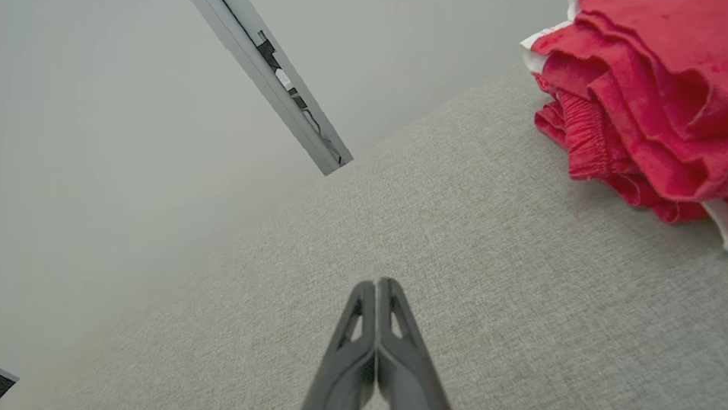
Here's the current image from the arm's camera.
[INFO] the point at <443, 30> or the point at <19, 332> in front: The point at <443, 30>.
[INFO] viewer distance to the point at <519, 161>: 24.6 cm.
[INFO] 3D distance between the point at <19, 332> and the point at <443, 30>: 107.0 cm.
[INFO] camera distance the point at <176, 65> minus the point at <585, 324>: 42.6 cm.
